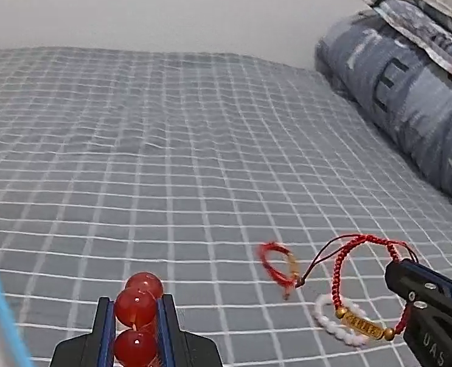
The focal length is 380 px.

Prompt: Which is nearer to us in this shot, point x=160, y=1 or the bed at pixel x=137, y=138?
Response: bed at pixel x=137, y=138

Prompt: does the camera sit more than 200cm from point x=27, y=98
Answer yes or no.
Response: no

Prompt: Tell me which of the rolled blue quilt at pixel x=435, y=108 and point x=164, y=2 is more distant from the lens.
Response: point x=164, y=2

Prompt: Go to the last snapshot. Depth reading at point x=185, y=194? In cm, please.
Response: 57.2

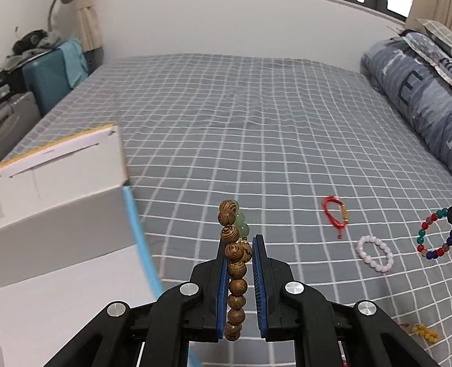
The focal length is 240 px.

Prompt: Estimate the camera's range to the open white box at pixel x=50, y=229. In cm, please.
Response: 24.4

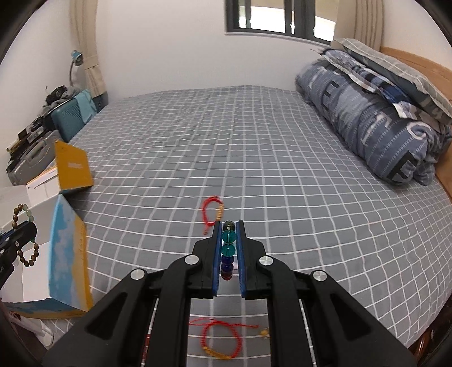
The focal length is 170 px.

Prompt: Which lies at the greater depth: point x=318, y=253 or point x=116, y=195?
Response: point x=116, y=195

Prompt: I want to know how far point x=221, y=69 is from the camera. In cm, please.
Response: 92.5

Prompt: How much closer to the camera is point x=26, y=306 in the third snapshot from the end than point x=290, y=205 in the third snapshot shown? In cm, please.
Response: 5.7

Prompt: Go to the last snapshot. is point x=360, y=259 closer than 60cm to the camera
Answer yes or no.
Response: yes

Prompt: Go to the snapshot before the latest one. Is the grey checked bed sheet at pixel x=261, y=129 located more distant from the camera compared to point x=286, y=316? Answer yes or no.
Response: yes

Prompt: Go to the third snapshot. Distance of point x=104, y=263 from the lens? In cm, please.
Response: 25.3

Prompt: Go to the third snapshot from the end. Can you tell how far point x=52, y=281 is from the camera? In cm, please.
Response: 35.3

